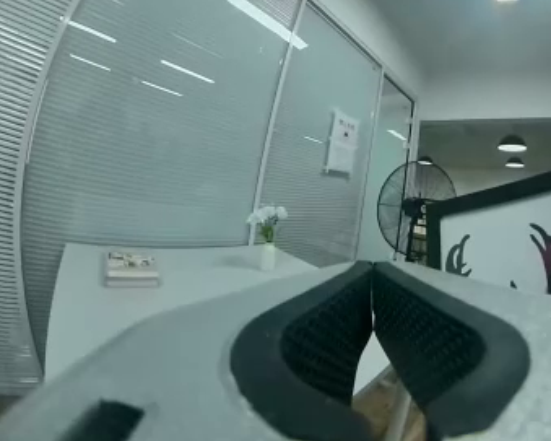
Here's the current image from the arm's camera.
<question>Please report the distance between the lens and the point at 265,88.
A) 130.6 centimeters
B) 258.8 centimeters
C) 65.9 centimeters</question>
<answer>A)</answer>
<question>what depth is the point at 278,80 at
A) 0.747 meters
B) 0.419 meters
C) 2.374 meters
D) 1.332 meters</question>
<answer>D)</answer>
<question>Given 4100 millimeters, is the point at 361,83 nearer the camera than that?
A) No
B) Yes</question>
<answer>B)</answer>
